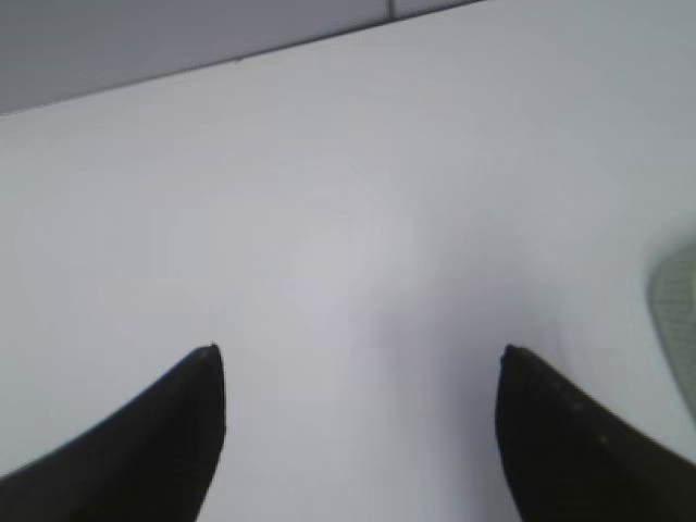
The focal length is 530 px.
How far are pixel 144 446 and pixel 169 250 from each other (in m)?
0.329

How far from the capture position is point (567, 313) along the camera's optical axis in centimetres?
36.5

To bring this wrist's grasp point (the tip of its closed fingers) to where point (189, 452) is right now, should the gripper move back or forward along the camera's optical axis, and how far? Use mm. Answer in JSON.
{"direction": "back", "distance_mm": 22}

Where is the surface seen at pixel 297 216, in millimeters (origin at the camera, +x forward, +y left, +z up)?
(387, 37, 19)

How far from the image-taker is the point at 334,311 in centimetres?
37.8

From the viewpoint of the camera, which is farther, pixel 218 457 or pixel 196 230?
pixel 196 230

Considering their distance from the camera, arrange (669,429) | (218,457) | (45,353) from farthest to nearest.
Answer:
1. (45,353)
2. (669,429)
3. (218,457)

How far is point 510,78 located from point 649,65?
9.6cm

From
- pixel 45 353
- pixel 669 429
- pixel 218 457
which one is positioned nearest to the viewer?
pixel 218 457

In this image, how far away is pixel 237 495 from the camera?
369mm

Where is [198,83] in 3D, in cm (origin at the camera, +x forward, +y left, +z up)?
(40.5, 11.3, 12.1)

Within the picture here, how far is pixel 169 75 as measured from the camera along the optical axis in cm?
41.1

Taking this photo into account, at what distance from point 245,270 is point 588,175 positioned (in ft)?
0.823

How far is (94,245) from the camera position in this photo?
39.6 cm

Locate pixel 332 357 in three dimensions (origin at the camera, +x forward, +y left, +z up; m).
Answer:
(0.374, 0.011, -0.080)

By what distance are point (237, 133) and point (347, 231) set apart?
110mm

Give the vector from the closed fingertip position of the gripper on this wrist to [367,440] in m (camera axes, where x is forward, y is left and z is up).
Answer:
(0.246, -0.010, -0.099)

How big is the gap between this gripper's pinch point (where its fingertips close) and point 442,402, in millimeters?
263

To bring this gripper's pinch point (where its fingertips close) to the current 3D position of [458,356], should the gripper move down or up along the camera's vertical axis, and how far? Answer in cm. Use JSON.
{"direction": "down", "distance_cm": 4.2}

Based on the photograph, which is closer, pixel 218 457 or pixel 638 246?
pixel 218 457

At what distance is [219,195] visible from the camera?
0.393 meters

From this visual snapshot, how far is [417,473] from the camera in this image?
0.361 metres

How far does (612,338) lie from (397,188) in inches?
6.95

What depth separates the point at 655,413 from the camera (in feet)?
1.159

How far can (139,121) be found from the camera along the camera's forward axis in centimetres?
40.4

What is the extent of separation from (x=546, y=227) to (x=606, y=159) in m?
0.064
